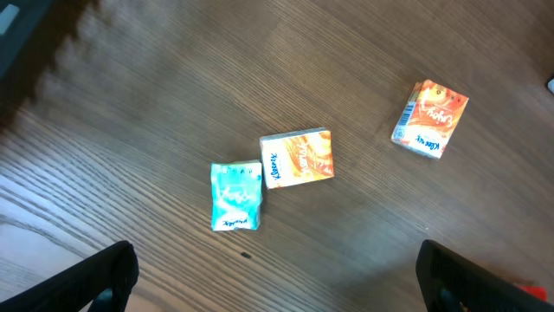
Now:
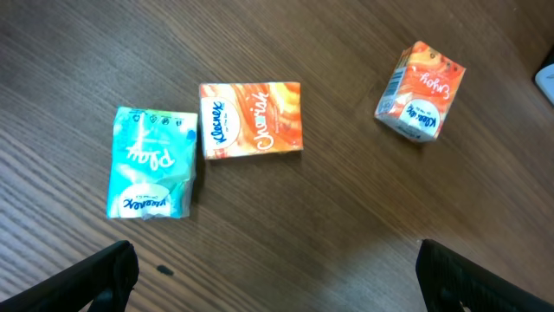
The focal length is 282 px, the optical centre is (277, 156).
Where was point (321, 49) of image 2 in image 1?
[346, 93]
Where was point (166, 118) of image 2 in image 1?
[242, 169]
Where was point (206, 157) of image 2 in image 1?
[268, 188]
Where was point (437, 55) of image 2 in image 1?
[443, 91]
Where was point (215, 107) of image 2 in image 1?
[272, 156]
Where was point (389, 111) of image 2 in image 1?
[401, 139]
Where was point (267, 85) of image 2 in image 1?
[307, 136]
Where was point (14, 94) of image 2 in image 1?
[147, 156]
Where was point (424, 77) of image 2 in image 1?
[430, 111]
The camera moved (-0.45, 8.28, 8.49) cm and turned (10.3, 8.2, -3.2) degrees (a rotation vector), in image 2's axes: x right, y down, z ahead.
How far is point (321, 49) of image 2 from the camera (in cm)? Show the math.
Match in image 1: (346, 93)
Lens distortion: small
Without the rotation = (346, 93) rotated by (-10.3, -8.2, 3.2) degrees = (305, 148)
Disparity in y = 148 - 49 = 99 px
Pixels from centre = 148 - 156 = -8 px
Depth = (focal length * move down - pixels from centre * move ahead) / disparity = (282 * 8.28 - (-8) * 8.49) / 99 = (2334.96 - (-67.92)) / 99 = 2402.88 / 99 = 24.3 cm
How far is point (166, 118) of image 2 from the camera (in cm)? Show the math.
Match in image 1: (242, 169)
Lens distortion: small
Without the rotation = (242, 169) rotated by (-10.3, -8.2, 3.2) degrees = (196, 219)
Disparity in y = 219 - 118 = 101 px
Pixels from centre = 219 - 156 = 63 px
Depth = (focal length * move down - pixels from centre * move ahead) / disparity = (282 * 8.28 - 63 * 8.49) / 101 = (2334.96 - 534.87) / 101 = 1800.09 / 101 = 17.8 cm
